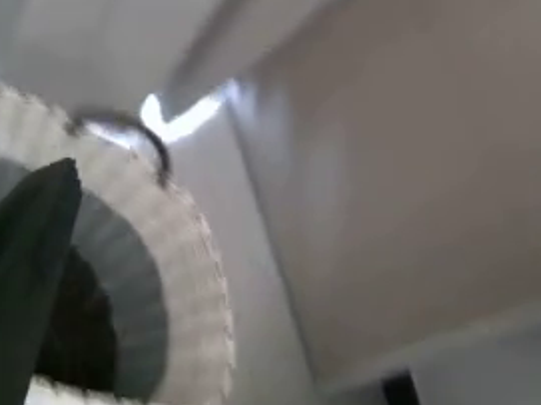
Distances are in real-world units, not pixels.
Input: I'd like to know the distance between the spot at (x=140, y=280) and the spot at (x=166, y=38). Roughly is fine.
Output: Best guess: 44 cm.
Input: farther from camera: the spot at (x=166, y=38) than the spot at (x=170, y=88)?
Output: no
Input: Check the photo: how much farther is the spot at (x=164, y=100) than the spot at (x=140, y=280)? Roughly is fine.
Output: 47 cm behind.
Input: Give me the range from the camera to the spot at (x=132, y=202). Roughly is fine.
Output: Somewhere near 91 cm.
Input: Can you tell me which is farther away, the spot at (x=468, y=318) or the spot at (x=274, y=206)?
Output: The spot at (x=274, y=206) is the farther one.
